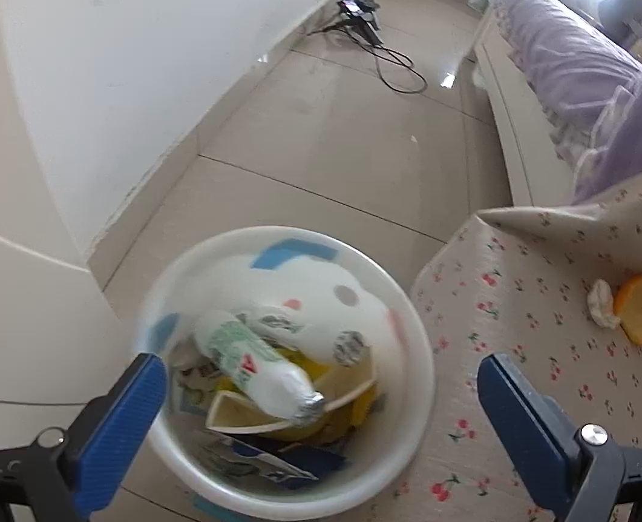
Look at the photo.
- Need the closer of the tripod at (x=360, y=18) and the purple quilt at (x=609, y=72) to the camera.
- the purple quilt
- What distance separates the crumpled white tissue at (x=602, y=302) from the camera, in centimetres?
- 25.6 centimetres
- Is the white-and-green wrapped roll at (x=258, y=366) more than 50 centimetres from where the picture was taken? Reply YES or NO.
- NO
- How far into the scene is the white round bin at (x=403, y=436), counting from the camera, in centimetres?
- 20.3 centimetres
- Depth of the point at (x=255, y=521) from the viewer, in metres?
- 0.289 metres
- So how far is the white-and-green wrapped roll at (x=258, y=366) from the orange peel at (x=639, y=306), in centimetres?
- 33.6 centimetres
